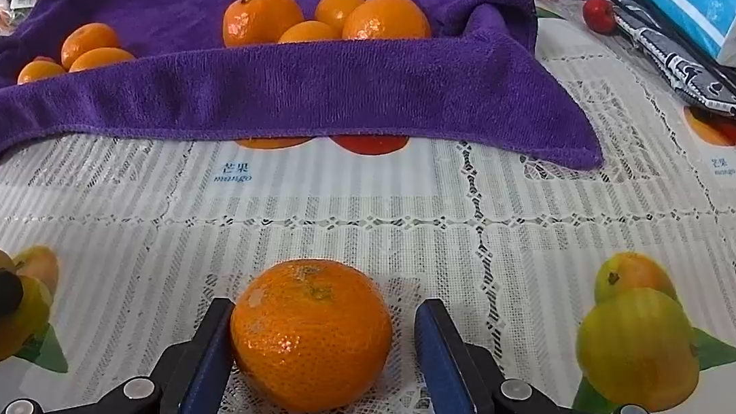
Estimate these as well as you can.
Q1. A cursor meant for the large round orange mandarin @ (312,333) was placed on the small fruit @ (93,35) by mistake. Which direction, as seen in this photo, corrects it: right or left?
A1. right

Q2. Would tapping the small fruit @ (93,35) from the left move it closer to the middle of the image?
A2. yes

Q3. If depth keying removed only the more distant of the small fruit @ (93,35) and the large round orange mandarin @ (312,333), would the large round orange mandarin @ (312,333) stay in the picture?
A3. yes

